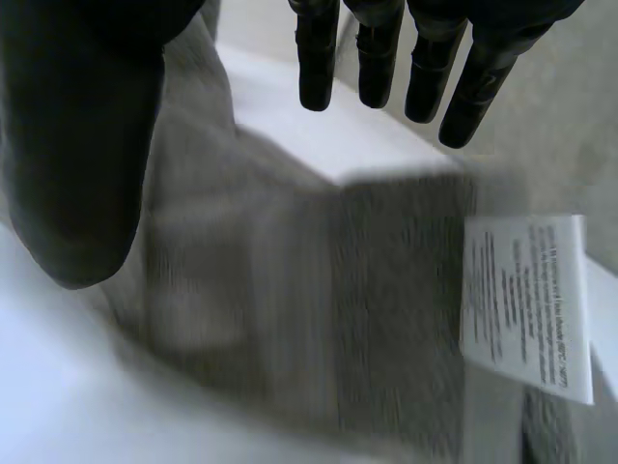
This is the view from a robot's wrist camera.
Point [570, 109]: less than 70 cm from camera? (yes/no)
yes

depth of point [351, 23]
87.2 cm

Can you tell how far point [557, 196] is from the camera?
55.2 cm

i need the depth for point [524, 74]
58.3 cm

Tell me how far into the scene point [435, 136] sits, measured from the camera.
70.2 cm

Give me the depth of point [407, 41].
75.0 cm

